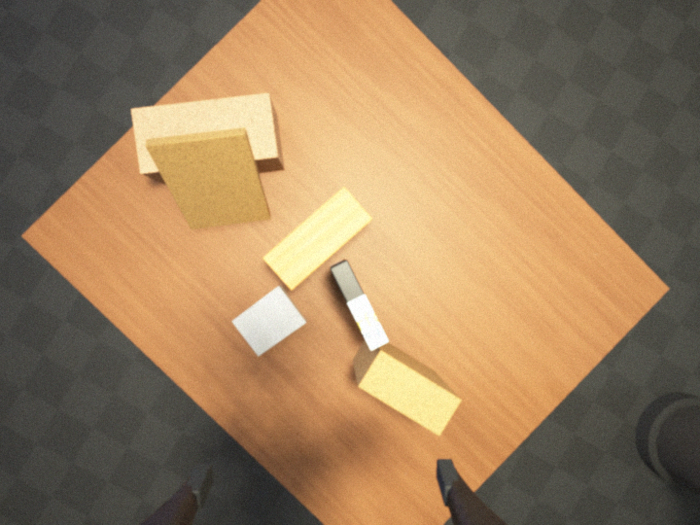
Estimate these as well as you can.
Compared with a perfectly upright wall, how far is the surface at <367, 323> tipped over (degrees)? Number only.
90
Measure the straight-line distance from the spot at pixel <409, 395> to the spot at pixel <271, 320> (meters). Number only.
0.150
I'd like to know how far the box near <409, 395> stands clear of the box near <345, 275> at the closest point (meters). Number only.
0.005
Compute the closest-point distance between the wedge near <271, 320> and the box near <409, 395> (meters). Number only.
0.059
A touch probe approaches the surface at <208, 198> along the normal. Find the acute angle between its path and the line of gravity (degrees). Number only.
54
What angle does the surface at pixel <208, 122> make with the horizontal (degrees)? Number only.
0
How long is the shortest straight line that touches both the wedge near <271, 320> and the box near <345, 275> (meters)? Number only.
0.044
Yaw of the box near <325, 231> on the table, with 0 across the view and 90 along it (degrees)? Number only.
41
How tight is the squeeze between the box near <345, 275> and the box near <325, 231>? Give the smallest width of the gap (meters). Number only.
0.007
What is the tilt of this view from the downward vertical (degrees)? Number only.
3
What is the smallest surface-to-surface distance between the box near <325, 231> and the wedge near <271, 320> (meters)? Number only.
0.010
